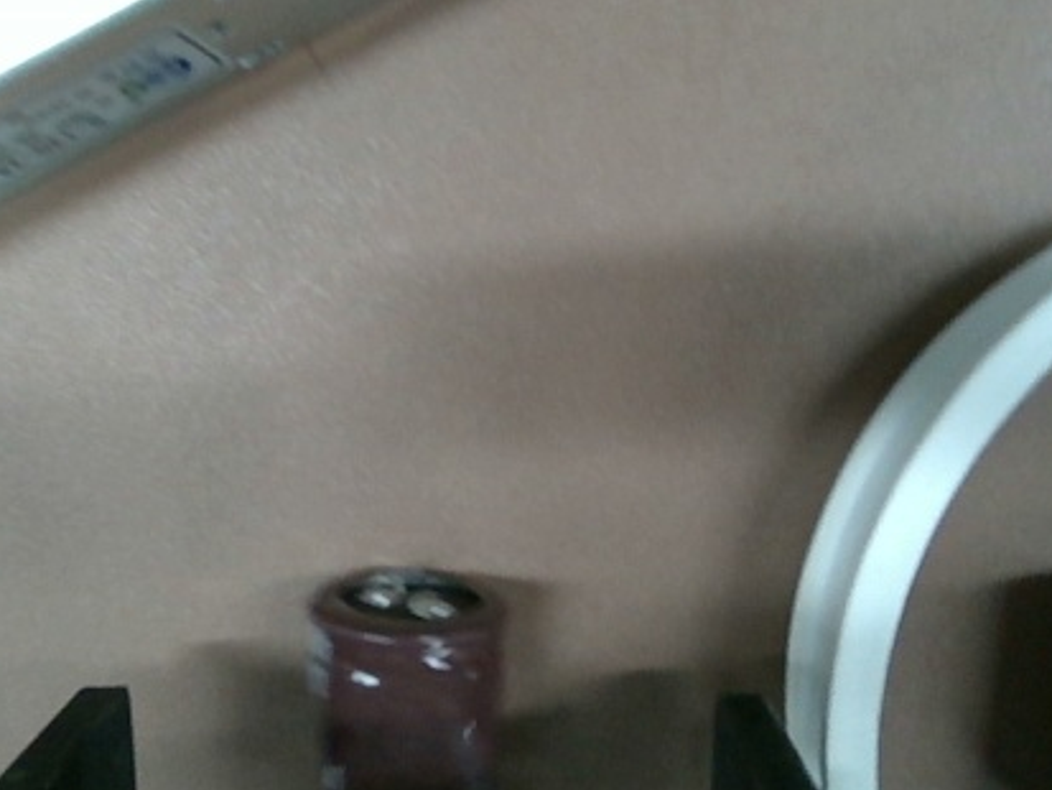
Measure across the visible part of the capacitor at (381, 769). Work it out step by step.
Actual span ≈ 2.5 cm
Endpoints: (322, 769), (492, 769)
Span in the image = 492 - 322 = 170 px
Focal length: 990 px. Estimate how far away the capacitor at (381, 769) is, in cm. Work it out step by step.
Distance = focal length * actual span / span in the image = 990 * 2.5 / 170 = 14.6 cm
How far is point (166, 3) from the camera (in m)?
0.123
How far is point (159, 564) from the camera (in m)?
0.166
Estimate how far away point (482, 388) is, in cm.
15.9
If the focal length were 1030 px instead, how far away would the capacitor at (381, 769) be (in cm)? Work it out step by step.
Distance = focal length * actual span / span in the image = 1030 * 2.5 / 170 = 15.1 cm
